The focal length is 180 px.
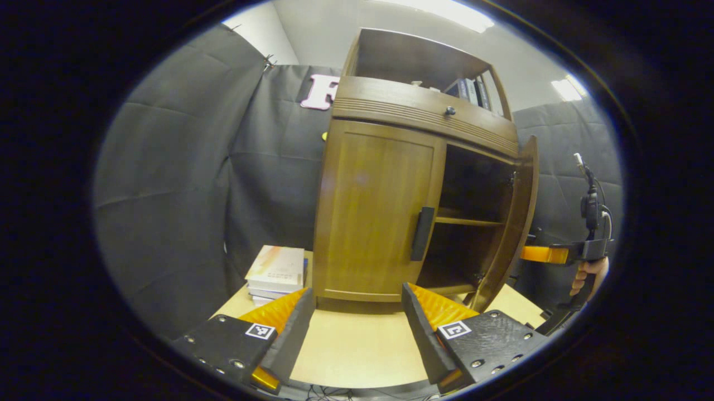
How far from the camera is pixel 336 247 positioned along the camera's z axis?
1.397ft

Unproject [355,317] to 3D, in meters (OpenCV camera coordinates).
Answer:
(-0.002, 0.428, 0.477)

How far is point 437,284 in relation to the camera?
0.526 meters

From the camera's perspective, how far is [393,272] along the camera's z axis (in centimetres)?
44.1

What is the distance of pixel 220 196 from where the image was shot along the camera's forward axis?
0.701m

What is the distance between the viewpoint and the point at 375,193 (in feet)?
1.317

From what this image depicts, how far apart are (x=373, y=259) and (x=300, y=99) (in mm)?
1082

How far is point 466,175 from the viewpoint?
70.5 cm

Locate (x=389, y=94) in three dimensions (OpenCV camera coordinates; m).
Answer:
(0.081, -0.299, 0.354)

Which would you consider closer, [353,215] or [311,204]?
[353,215]

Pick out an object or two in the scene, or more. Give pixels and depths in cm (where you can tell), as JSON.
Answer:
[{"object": "table", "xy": [351, 351]}, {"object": "shelf", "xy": [466, 221], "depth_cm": 42.6}, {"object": "shoe cabinet", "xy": [391, 106], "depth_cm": 35.9}]

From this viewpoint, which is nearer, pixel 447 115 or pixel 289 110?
pixel 447 115

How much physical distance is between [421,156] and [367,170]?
13.4 cm

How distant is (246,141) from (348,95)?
751 millimetres

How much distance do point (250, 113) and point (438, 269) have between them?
1324 millimetres

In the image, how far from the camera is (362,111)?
36.2cm

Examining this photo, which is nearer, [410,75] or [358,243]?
[358,243]

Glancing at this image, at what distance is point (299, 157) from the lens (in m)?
0.940
